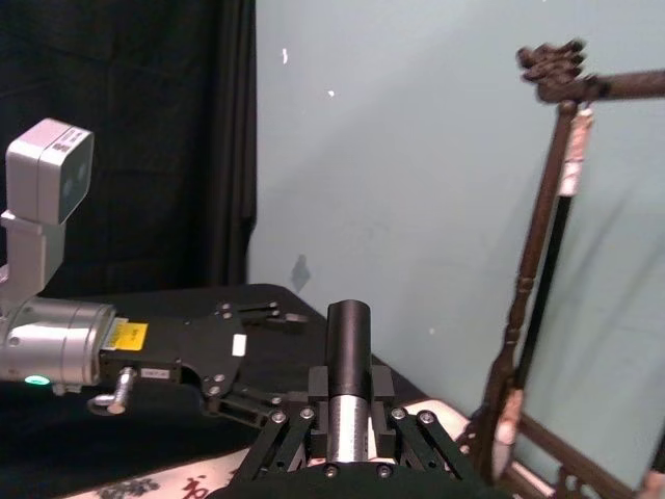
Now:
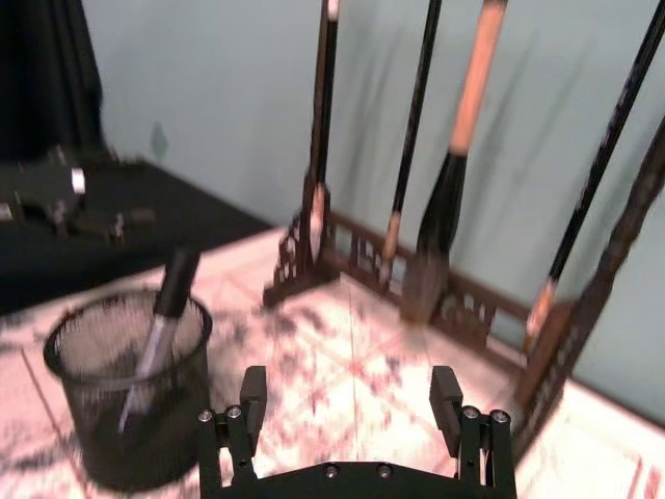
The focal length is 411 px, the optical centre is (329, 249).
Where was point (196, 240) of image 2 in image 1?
hidden
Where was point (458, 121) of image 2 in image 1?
out of view
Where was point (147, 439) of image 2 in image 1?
out of view
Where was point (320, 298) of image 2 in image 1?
out of view
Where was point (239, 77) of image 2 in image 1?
[398, 225]
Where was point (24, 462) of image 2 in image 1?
out of view
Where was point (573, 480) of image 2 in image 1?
out of view
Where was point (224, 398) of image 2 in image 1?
out of view
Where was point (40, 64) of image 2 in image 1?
[211, 196]
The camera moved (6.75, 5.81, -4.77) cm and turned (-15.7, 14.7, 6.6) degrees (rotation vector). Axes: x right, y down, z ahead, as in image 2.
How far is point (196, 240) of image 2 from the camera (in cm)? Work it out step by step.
Same point in image 1: hidden, so can't triangulate
Estimated depth ≈ 53.7 cm
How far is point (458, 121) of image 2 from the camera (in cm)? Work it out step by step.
Same point in image 1: out of view, so can't triangulate
Estimated depth ≈ 25.2 cm
